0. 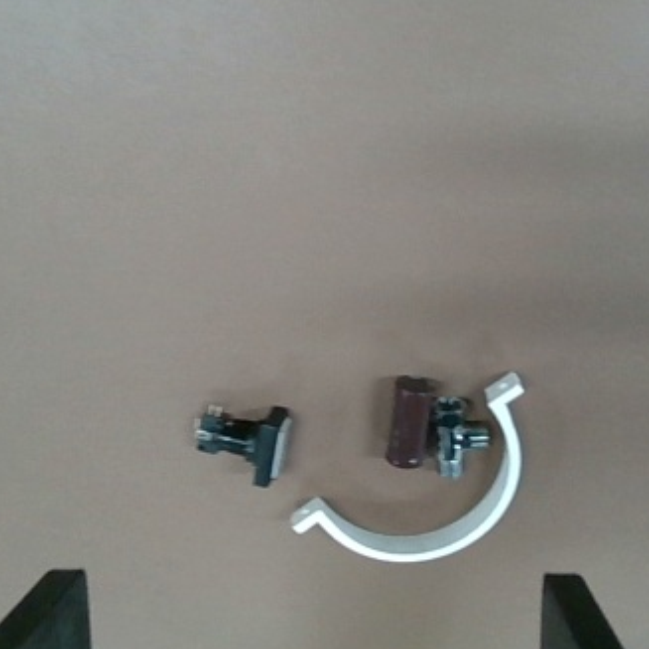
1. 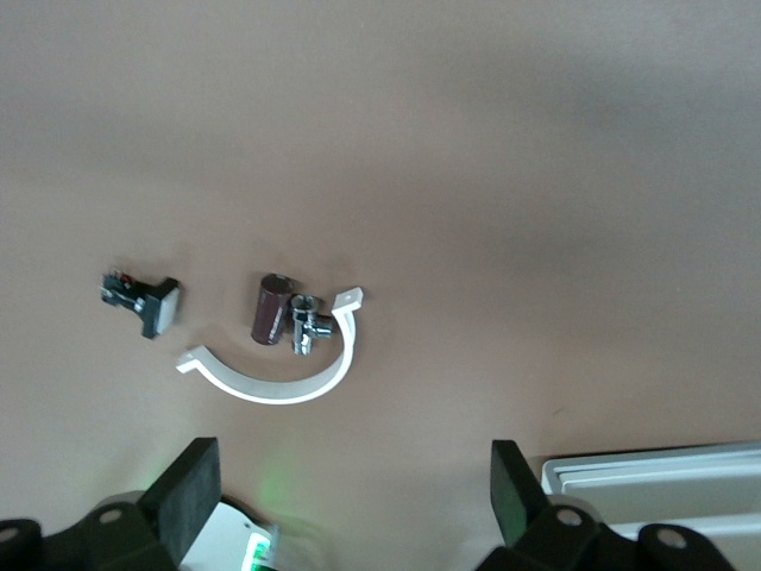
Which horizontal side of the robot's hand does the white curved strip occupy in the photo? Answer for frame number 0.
Right
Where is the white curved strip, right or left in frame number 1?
Left
